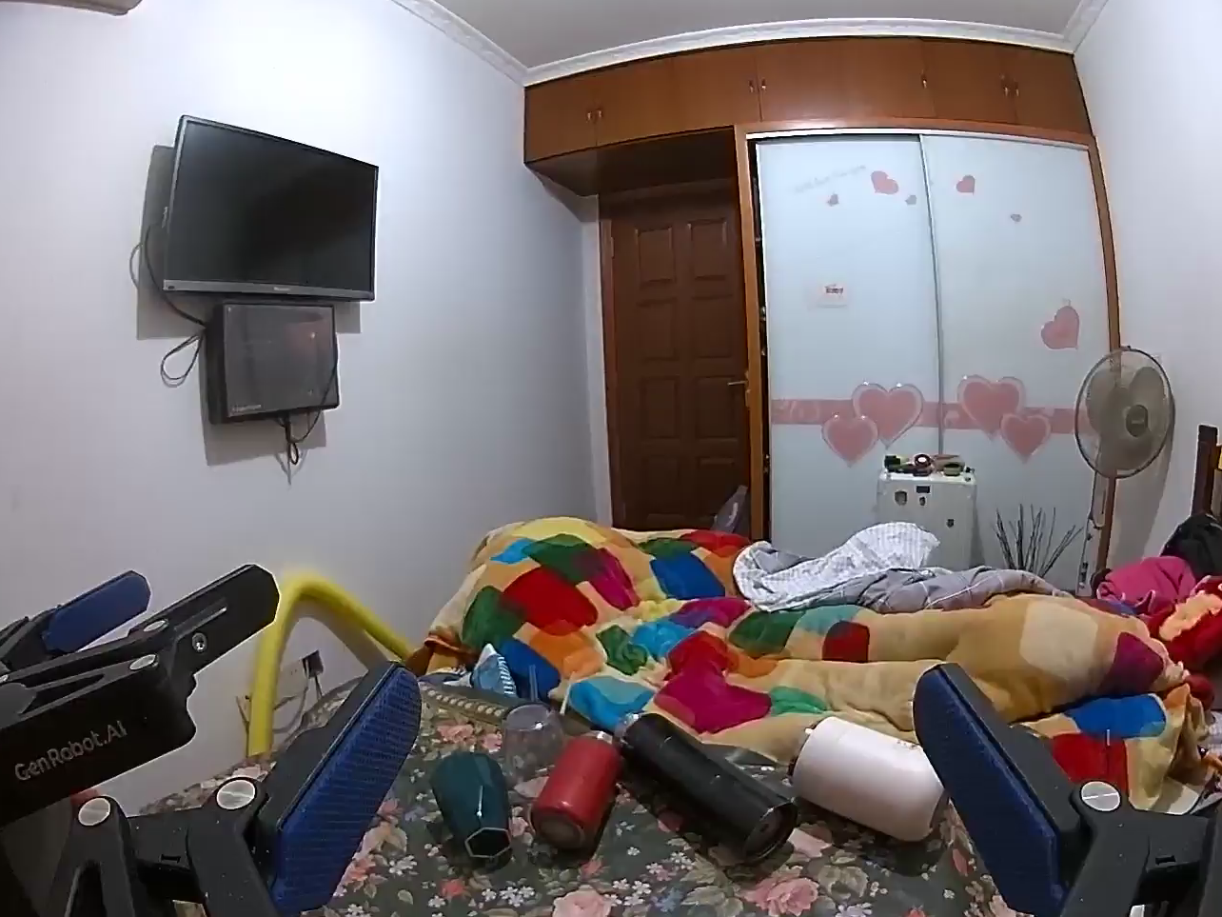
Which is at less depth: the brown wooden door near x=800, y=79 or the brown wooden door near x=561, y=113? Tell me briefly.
The brown wooden door near x=800, y=79, I think.
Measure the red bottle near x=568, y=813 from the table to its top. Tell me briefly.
It's 0.059m tall.
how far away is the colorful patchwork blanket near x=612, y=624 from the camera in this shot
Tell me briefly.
Somewhere near 1.085m.
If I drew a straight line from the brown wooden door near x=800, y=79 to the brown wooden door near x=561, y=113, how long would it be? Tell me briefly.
1.112m or so.
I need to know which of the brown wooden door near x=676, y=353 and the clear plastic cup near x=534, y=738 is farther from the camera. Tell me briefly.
That's the brown wooden door.
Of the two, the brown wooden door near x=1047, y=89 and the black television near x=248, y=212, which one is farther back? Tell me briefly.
Farther: the brown wooden door
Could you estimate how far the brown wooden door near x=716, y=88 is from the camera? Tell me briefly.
Estimated at 2.065m.
